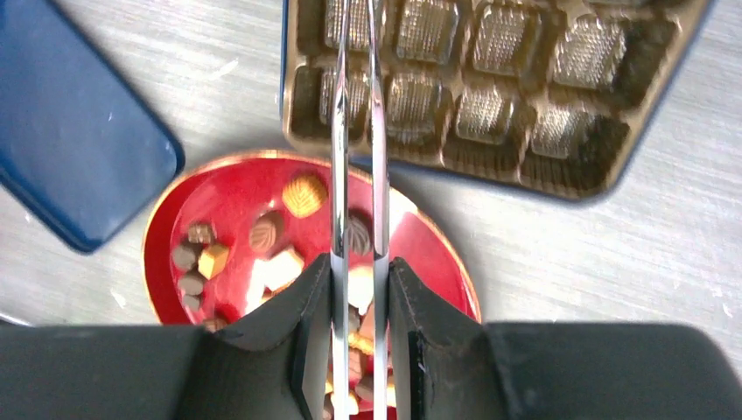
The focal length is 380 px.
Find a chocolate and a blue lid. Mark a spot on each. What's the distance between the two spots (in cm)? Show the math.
Chocolate: at (266, 231), depth ≈ 30.1 cm
Blue lid: at (91, 157), depth ≈ 32.7 cm
Offset across the image ≈ 17.3 cm
Depth offset = 32.7 - 30.1 = 2.6 cm
Distance = √(offset across the image² + depth offset²) = √(17.3² + 2.6²) = 17.5 cm
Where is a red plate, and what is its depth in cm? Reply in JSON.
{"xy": [222, 194], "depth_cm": 31.3}
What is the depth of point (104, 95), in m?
0.297
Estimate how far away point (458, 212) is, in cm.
27.7
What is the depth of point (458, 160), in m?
0.216
